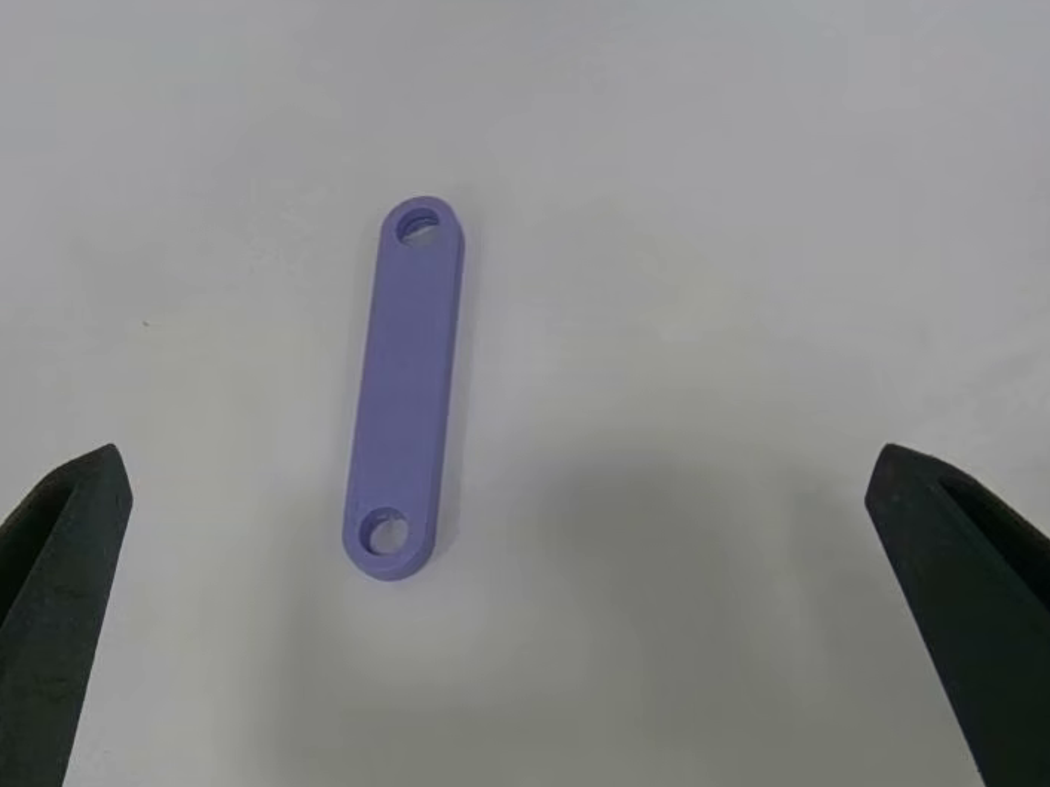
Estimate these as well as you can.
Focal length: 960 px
How wide should I open the fingers to get around the short purple strip (millimetres)? -> 20 mm.
Please tell me the depth of the short purple strip as seen from the camera. (in millimetres) -> 200 mm.
